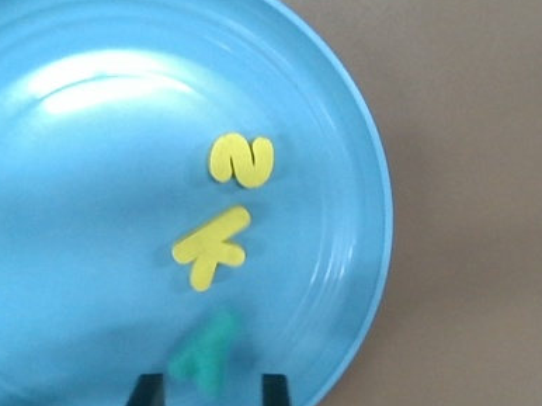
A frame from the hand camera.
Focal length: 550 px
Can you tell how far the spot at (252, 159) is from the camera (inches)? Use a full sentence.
The spot at (252, 159) is at a depth of 8.2 in.

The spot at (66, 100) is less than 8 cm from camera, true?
no

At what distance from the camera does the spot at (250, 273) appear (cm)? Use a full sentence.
Looking through the camera, the spot at (250, 273) is about 21.8 cm away.

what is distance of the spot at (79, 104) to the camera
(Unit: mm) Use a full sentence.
Along the camera's viewing axis, the spot at (79, 104) is 195 mm out.

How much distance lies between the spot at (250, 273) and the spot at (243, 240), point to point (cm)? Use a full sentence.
A string stretched from the spot at (250, 273) to the spot at (243, 240) would measure 1.4 cm.

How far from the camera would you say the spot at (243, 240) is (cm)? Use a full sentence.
In this image, the depth of the spot at (243, 240) is roughly 21.5 cm.

